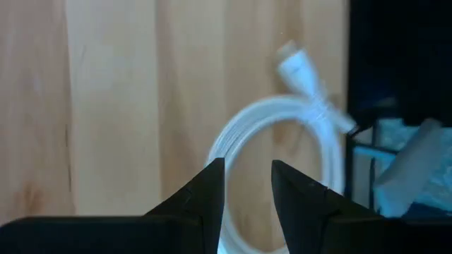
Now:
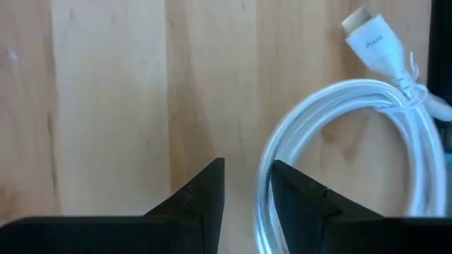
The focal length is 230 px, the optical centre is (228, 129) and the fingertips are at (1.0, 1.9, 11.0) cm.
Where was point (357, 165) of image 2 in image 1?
[296, 163]
